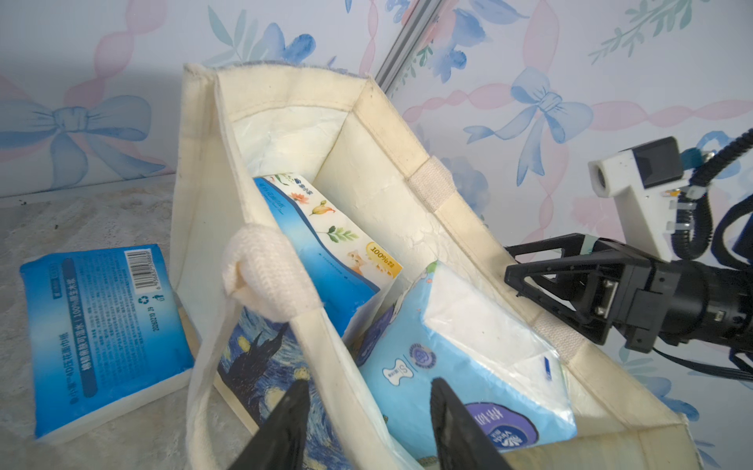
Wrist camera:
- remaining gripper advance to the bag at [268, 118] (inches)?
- The bag at [268, 118]: 4.8 inches.
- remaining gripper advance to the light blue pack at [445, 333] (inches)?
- The light blue pack at [445, 333]: 1.5 inches.
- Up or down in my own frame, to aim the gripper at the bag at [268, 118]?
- It's up in the gripper's frame.
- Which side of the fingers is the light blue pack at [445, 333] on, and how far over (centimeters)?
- Something like 3.8 centimeters right.
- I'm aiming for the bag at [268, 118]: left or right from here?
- The bag at [268, 118]? left.
